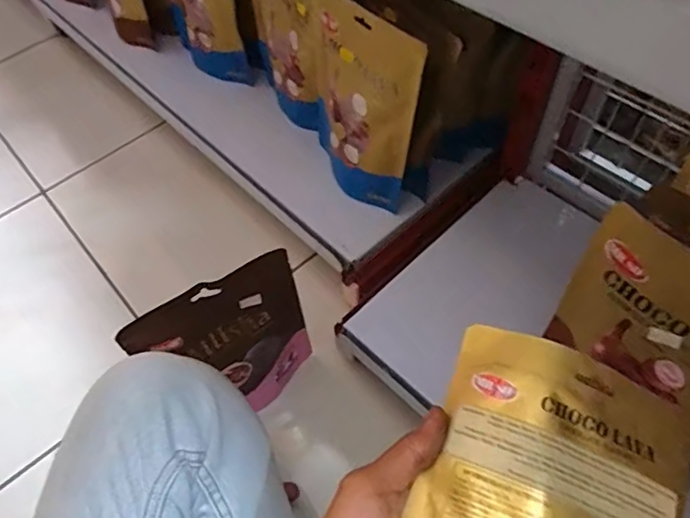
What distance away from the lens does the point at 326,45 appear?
25.14 inches

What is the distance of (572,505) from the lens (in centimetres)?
31.0

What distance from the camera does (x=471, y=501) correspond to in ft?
1.011

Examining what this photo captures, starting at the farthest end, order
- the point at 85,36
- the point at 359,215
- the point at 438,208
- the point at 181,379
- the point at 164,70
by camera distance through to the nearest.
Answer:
the point at 85,36 → the point at 164,70 → the point at 359,215 → the point at 438,208 → the point at 181,379

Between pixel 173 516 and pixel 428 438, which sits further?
pixel 173 516

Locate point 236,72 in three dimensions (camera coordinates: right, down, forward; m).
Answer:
(-0.173, -0.297, 0.870)

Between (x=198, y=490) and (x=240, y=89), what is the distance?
2.235ft

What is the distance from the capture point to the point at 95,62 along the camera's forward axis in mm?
1229

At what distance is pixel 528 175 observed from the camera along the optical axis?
0.710 metres

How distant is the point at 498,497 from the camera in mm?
308

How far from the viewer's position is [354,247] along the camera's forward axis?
2.612 feet

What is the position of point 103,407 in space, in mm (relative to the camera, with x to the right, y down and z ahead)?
(-176, 108, 399)

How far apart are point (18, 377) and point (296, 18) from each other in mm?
621

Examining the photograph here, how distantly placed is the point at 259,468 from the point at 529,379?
21.5 centimetres

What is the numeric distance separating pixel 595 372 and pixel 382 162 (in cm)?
37.6

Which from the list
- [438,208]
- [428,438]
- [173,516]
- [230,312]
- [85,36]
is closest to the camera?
[428,438]

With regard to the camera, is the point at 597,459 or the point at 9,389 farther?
the point at 9,389

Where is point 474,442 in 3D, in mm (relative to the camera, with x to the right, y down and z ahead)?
(76, 109, 322)

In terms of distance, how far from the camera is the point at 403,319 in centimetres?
66.2

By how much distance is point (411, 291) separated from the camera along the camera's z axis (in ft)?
2.173

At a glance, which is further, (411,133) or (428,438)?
(411,133)

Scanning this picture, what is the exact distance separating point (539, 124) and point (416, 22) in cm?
18.7

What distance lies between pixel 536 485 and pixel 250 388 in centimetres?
38.5
